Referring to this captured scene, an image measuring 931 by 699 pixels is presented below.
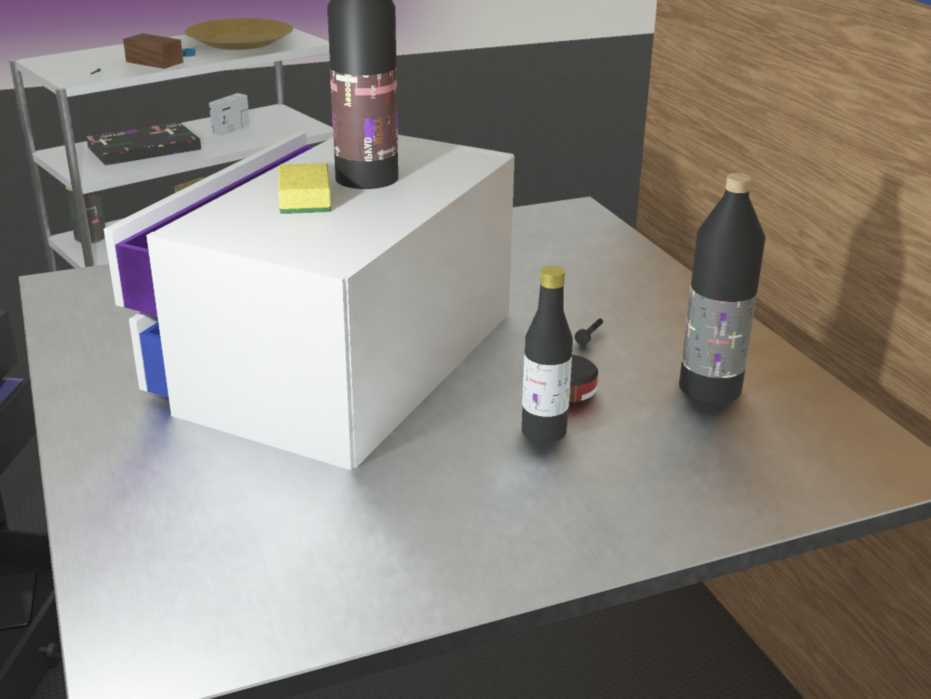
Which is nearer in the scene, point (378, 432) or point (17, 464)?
point (378, 432)

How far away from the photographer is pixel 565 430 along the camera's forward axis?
57.22 inches

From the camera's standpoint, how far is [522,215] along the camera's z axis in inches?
83.59

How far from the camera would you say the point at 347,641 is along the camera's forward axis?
44.14 inches

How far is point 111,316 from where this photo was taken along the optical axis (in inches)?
68.37

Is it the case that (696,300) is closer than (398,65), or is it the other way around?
(696,300)

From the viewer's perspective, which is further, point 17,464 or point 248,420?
point 17,464

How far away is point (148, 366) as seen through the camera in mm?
1493

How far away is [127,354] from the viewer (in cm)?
163.1

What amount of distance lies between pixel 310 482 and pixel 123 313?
1.855 feet

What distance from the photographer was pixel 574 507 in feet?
4.331

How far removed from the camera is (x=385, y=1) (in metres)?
1.412

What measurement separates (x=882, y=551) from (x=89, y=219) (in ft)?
5.416

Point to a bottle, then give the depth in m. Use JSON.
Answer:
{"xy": [547, 363], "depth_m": 1.384}

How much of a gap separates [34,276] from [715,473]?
46.08 inches

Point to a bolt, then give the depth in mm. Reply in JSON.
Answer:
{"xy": [585, 334], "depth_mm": 1659}

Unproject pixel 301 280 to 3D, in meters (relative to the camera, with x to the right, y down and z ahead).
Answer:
(-0.189, -0.079, 1.283)

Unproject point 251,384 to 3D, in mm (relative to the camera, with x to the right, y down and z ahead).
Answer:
(-268, 44, 1393)

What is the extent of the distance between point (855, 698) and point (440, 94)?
403.8 cm
